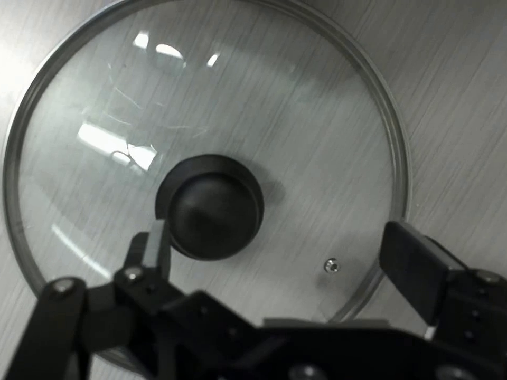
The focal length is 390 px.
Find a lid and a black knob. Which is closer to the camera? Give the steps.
Lid: at (233, 81), depth ~ 23.1 cm
Black knob: at (209, 194), depth ~ 20.6 cm
Compare the depths: 20.6 < 23.1
Closer to the camera: black knob
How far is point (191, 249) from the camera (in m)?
0.211
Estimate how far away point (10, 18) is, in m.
0.226
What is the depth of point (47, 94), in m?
0.233
